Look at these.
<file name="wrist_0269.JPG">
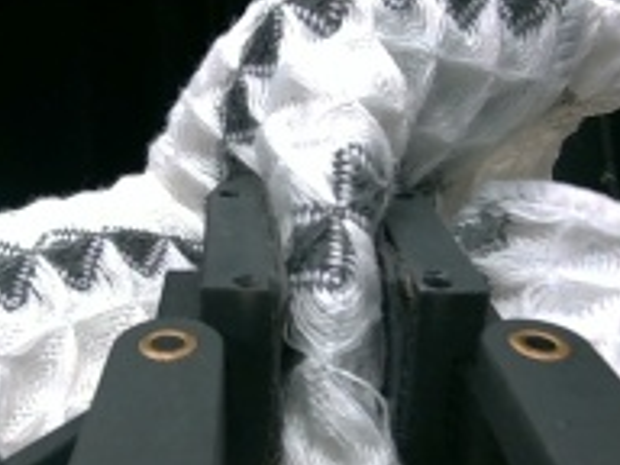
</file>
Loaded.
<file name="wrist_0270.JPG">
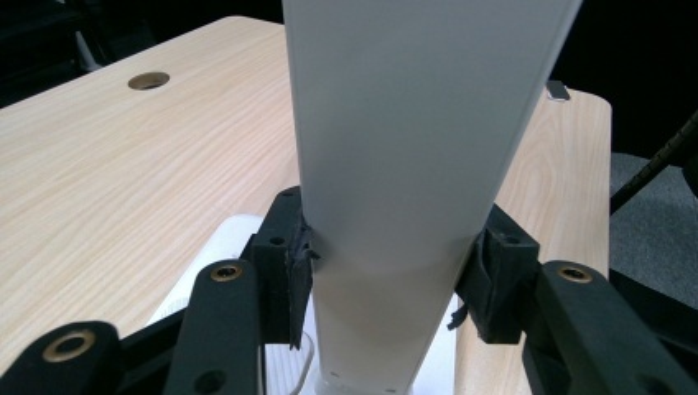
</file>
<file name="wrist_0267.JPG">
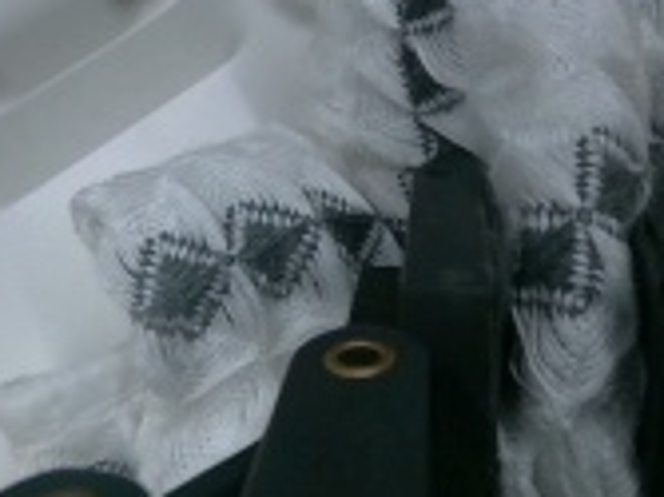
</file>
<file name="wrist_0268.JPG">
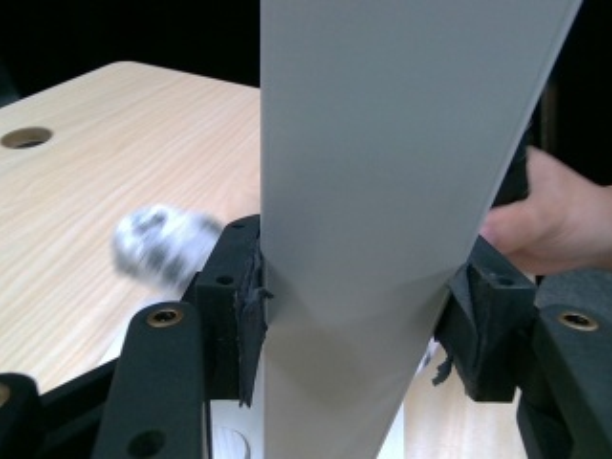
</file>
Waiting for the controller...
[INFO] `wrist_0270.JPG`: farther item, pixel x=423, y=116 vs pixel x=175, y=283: Pixel x=175, y=283.
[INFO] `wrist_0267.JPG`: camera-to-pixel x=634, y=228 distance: 3.1 in.
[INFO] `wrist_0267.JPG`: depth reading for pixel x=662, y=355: 2.8 in.
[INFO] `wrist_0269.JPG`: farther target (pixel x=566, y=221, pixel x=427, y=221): Pixel x=566, y=221.
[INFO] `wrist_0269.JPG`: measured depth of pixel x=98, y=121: 70.8 in.
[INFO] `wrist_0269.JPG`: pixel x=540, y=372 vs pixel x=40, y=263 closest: Pixel x=540, y=372.
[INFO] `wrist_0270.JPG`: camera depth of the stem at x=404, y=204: 3.1 in.
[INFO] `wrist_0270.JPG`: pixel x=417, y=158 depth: 2.7 in.
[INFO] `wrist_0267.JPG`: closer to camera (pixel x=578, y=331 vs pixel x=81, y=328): Pixel x=578, y=331.
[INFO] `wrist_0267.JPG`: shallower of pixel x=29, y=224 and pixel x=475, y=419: Pixel x=475, y=419.
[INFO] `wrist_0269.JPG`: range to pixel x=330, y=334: 3.2 in.
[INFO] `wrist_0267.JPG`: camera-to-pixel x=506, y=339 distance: 3.1 in.
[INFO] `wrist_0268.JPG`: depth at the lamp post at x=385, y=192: 2.9 in.
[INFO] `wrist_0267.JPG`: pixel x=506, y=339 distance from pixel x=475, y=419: 0.4 in.
